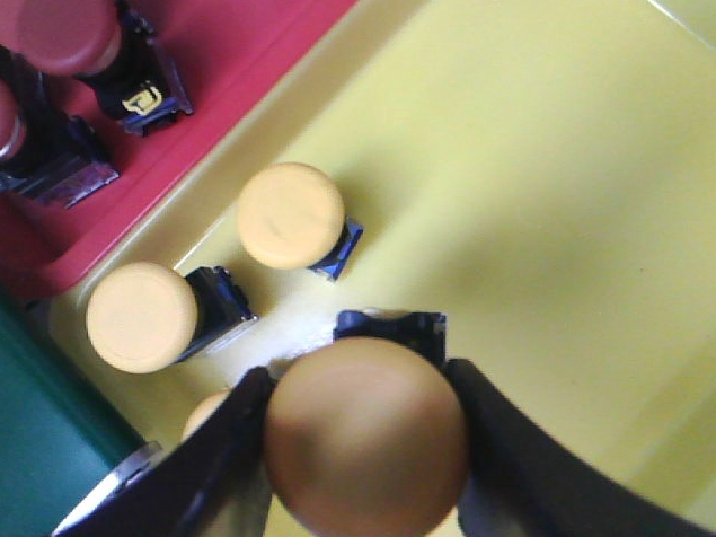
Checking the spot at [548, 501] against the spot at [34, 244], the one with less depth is the spot at [548, 501].
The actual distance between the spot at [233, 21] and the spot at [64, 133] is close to 100 millimeters.
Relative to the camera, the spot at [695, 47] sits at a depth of 257 millimeters.
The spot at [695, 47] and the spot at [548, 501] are 266 millimeters apart.
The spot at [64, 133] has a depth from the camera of 239 millimeters.
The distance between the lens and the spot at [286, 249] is 192 millimeters.
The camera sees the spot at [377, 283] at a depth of 260 millimeters.
